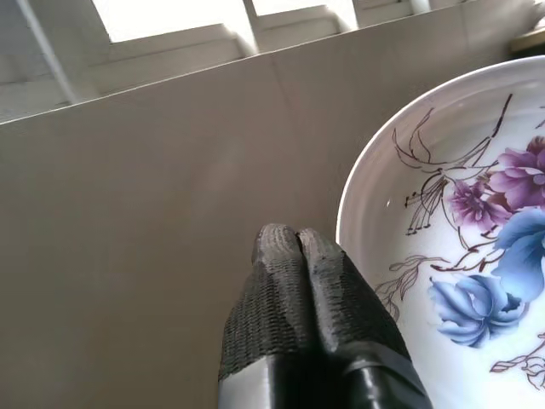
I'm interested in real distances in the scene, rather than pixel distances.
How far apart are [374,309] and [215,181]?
0.21 metres

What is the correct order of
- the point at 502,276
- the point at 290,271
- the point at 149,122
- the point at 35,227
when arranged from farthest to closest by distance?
the point at 149,122
the point at 35,227
the point at 502,276
the point at 290,271

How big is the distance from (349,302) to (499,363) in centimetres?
13.5

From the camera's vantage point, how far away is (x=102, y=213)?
0.22 meters

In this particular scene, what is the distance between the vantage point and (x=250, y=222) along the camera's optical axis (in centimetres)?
28.3

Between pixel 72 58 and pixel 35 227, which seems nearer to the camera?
pixel 35 227

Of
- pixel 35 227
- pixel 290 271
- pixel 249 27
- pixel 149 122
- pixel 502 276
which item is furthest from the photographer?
pixel 249 27

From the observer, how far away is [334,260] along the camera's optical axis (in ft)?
0.23

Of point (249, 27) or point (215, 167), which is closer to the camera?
point (215, 167)

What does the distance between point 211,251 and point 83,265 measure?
87 mm

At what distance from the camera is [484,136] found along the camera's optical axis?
169 mm

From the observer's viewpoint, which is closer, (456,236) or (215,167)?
(456,236)

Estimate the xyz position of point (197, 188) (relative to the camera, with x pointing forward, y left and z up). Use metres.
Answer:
(0.255, 0.057, 0.011)

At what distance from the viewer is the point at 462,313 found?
0.16 metres

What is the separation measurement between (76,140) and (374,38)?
1.032ft

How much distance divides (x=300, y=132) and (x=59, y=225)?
0.662 feet

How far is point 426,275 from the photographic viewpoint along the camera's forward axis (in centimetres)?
17.1

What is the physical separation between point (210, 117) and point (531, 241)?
0.21 metres

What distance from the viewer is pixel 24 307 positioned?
0.637ft

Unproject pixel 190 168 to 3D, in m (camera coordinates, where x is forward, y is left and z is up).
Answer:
(0.251, 0.062, 0.026)

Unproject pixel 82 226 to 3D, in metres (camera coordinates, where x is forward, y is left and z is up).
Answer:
(0.210, 0.118, -0.014)

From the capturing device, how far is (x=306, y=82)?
0.32 metres

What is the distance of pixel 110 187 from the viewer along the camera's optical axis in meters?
0.22
